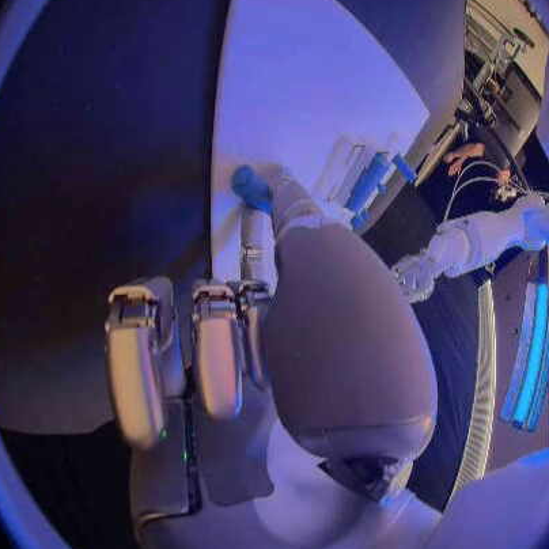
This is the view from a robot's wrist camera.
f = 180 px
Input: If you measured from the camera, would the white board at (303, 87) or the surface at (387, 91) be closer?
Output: The white board at (303, 87)
